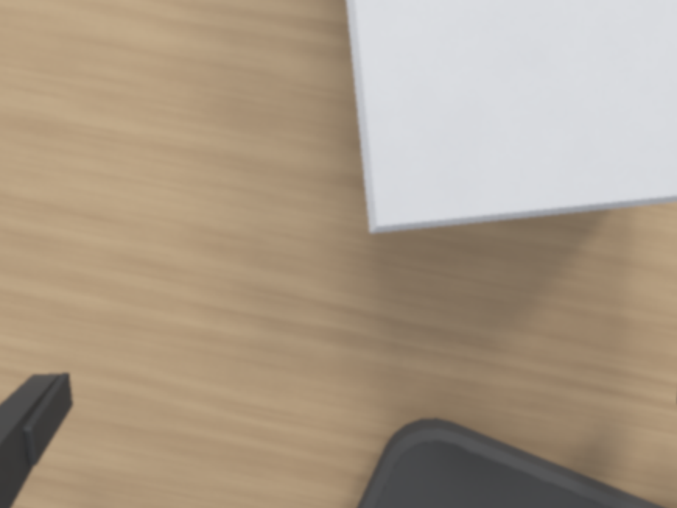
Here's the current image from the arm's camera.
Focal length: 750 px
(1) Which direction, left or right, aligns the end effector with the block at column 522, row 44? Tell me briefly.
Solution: Right, no doubt.
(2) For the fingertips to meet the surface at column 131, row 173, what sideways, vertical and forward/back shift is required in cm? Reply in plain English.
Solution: Approximately 4.6 centimetres to the left, 3.5 centimetres up and 2.1 centimetres forward.
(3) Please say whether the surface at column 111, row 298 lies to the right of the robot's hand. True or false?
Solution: False.
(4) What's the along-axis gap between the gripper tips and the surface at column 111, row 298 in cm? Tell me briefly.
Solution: 1.9 centimetres or so.
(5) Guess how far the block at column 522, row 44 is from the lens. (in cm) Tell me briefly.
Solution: Approximately 10.9 centimetres.
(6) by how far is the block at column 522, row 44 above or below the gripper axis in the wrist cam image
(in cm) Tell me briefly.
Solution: Approximately 6.0 centimetres up.
